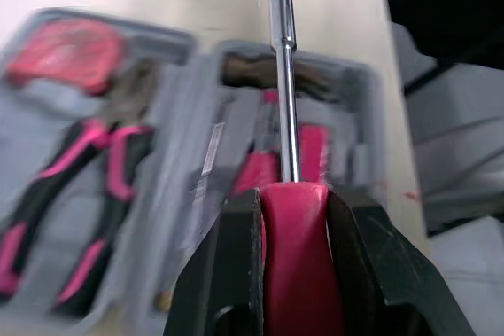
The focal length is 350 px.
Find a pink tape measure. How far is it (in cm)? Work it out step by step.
Location: (77, 51)
Opposite edges: (25, 47), (119, 61)
Size in pixels = √((119 − 25)² + (61 − 47)²) = 95 px
Actual size ≈ 6.1 cm
Distance from the camera = focal length × actual size / size in pixels = 350 × 6.1 / 95 = 22.5 cm
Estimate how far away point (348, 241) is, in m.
0.074
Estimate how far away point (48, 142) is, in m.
0.197
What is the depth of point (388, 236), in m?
0.068
